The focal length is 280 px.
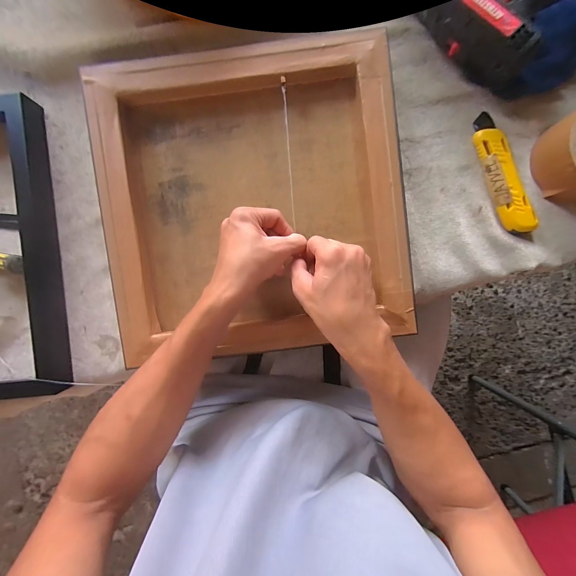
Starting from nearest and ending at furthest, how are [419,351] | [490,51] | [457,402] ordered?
[490,51] → [419,351] → [457,402]

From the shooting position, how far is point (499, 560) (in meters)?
0.212

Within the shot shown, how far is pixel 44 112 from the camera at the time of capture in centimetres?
33.0

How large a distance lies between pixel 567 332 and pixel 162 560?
1.520m

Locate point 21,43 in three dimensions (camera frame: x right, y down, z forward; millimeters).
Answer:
(-298, -273, 311)

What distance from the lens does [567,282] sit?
1.111 meters

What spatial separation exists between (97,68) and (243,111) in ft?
0.514

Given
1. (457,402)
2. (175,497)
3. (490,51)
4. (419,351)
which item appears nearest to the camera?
(175,497)

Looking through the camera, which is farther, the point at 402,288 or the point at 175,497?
the point at 402,288

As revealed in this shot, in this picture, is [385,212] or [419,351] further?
[419,351]

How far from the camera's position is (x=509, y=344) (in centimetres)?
110.6

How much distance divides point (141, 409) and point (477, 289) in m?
1.221

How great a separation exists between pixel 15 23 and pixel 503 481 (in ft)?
6.100

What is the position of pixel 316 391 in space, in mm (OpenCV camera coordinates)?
(39, 140, 378)

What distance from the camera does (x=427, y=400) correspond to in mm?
264

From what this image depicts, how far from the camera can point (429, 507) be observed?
0.280 metres

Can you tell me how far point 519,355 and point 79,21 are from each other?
4.966 feet

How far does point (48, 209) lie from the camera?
1.071 ft

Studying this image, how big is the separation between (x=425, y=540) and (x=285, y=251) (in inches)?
10.38

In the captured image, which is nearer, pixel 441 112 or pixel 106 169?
pixel 106 169

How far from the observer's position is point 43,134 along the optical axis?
32.4 cm

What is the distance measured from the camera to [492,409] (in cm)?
112.7

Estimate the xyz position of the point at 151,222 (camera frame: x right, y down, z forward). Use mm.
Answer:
(-160, -77, 327)
